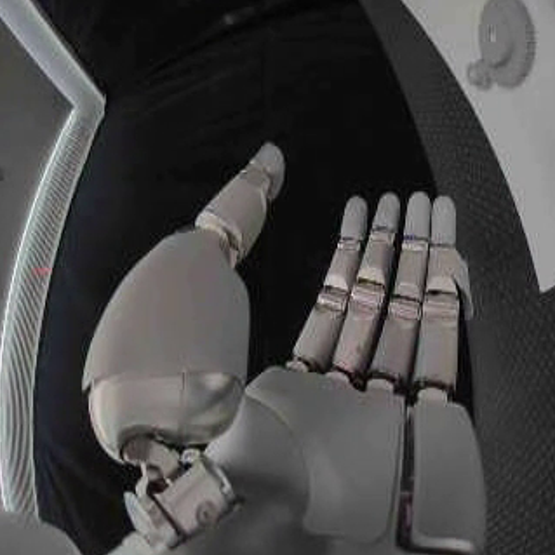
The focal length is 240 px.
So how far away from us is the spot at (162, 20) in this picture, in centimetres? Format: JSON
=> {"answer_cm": 94.7}
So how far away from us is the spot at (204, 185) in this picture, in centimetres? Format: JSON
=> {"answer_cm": 83.1}
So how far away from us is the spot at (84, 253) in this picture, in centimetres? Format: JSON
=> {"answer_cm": 99.0}
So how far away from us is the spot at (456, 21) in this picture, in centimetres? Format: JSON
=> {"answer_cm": 13.3}
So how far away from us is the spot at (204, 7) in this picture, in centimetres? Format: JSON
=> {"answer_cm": 90.5}
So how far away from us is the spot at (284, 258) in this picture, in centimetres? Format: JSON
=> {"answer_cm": 69.3}
